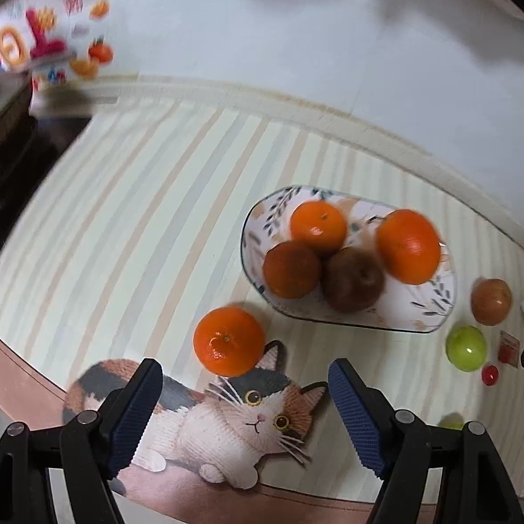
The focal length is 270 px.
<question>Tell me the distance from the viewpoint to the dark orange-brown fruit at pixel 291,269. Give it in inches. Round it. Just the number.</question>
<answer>9</answer>
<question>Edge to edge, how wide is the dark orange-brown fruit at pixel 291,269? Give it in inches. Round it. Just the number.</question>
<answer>2</answer>
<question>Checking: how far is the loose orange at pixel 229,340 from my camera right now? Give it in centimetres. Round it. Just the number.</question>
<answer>23</answer>
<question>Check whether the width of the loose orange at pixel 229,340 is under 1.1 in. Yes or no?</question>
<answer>No</answer>
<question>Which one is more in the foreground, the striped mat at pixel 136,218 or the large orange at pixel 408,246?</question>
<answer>large orange</answer>
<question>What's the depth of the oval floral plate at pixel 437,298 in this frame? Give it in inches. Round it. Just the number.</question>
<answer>11</answer>
